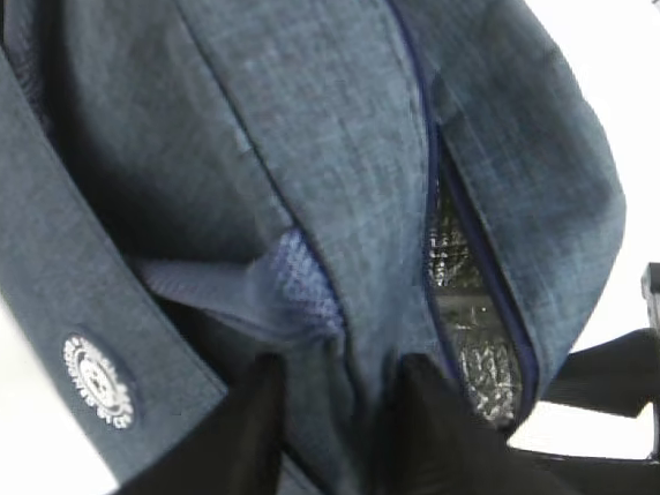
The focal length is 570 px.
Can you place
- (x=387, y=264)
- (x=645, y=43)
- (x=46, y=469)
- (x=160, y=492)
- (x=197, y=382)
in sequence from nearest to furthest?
1. (x=160, y=492)
2. (x=387, y=264)
3. (x=197, y=382)
4. (x=46, y=469)
5. (x=645, y=43)

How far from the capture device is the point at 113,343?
0.539 feet

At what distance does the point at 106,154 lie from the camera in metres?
0.137

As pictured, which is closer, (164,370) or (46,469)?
(164,370)

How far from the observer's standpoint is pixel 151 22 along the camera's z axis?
3.86 inches

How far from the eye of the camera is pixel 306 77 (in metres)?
0.095

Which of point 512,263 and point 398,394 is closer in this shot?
point 398,394

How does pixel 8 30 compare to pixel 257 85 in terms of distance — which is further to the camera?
pixel 8 30

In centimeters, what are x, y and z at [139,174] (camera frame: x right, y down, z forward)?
(-4.4, -1.7, 13.2)

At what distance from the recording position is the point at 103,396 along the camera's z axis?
18.4 cm

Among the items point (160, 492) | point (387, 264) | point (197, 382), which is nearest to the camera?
point (160, 492)

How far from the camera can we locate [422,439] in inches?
3.64

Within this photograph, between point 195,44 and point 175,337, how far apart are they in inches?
3.02

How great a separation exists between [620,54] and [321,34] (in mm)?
511

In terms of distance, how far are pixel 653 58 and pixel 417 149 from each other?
0.540 meters

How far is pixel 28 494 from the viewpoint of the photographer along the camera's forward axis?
0.733ft

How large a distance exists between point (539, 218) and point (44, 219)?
0.459 ft

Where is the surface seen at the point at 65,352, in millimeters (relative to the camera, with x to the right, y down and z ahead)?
(-87, 35, 190)

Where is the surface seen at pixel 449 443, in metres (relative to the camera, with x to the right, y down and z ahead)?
(0.017, 0.028, 0.083)

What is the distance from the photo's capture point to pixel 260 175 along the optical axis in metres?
0.092

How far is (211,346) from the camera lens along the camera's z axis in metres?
0.137

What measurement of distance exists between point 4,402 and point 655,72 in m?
0.573
